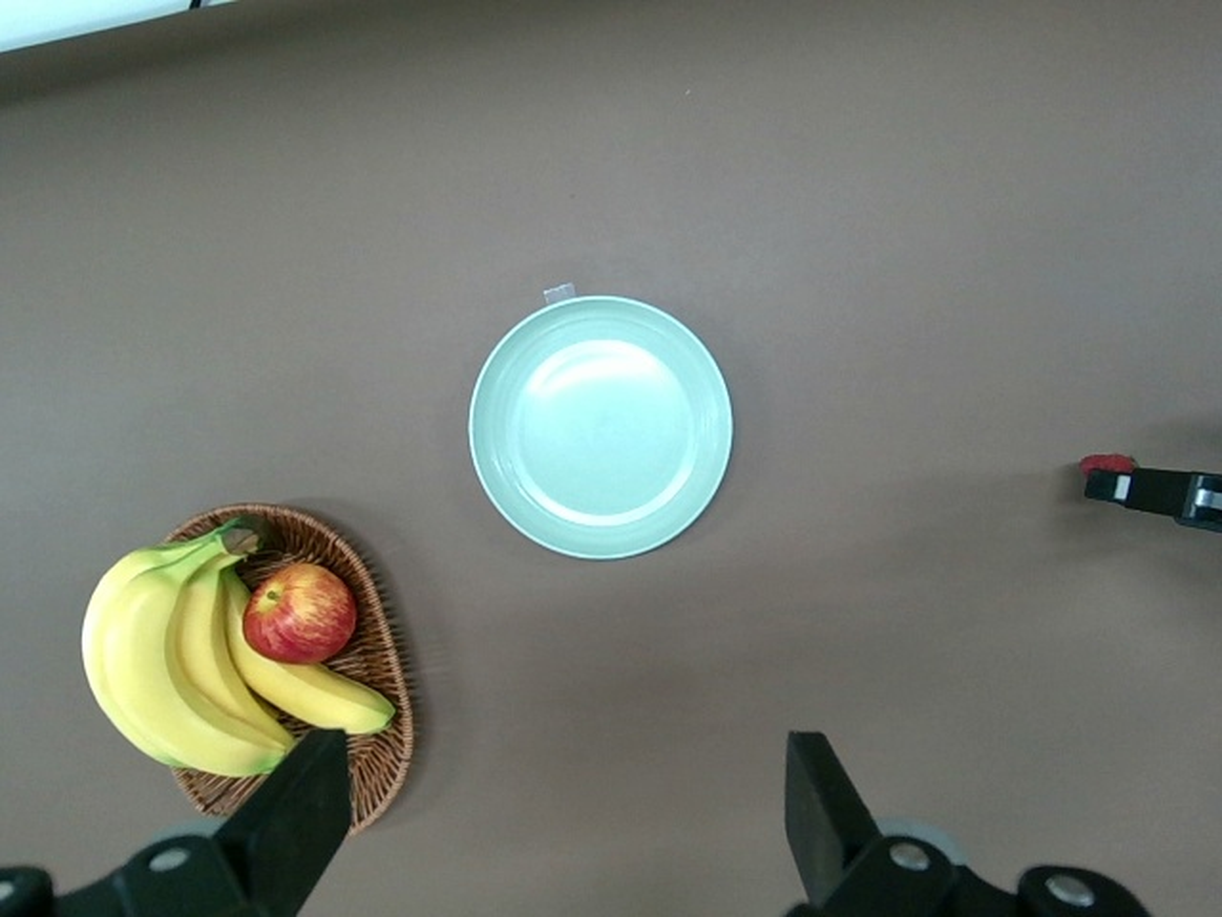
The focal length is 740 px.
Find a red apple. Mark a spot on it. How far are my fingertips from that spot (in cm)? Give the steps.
Where the fingertips would meet: at (570, 746), depth ≈ 16.4 cm
Red apple: at (298, 619), depth ≈ 53.0 cm
Forward = object depth − fingertip depth = 53.0 − 16.4 = 36.6 cm
Right of the fingertips ≈ -21.9 cm
Down from the fingertips ≈ 4.8 cm
Total distance = √(forward² + right² + down²) = √(36.6² + (-21.9)² + 4.8²) = 42.9 cm
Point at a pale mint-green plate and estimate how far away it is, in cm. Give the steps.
Location: (600, 405)
Edge pixels: (470, 427), (732, 427)
Size in the image = 732 − 470 = 262 px
Real size ≈ 19.7 cm
Depth = focal length × real size / size in the image = 740 × 19.7 / 262 = 55.6 cm
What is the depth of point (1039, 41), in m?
0.54
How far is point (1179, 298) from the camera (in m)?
0.55
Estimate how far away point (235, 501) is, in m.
0.60
